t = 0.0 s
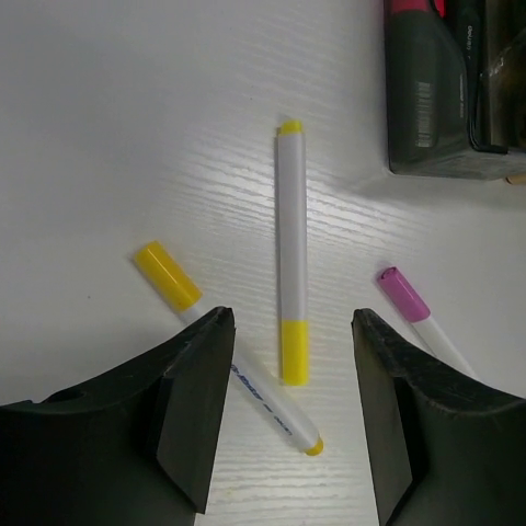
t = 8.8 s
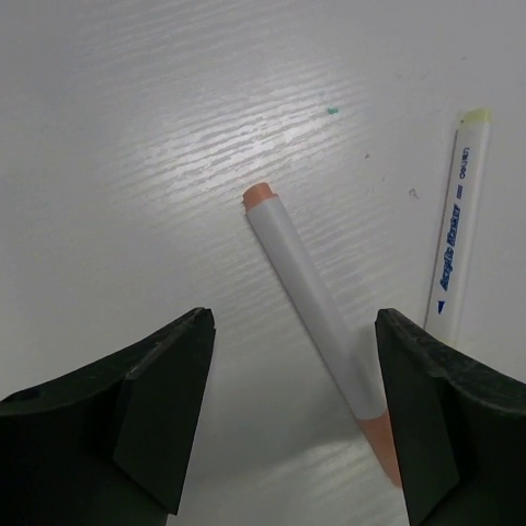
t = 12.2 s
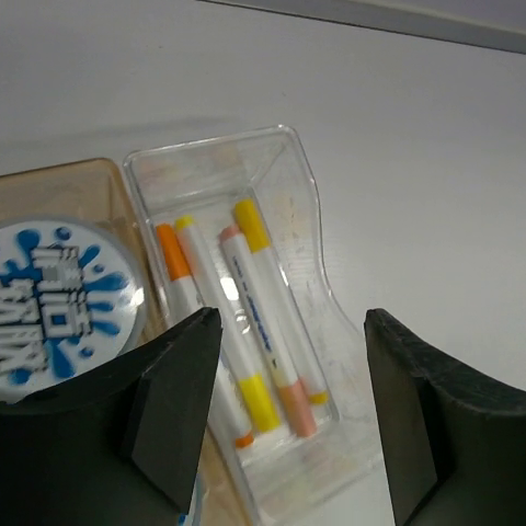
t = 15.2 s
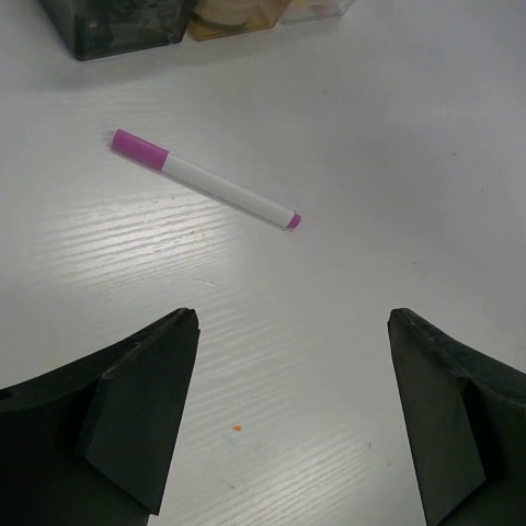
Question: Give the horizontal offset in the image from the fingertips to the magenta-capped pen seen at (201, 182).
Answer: Left by 2.4 in.

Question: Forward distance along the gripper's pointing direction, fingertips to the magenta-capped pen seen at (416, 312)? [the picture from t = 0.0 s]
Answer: Approximately 1.6 in.

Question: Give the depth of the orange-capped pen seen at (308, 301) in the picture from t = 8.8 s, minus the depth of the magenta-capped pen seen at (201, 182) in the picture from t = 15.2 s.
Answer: -4.3 in.

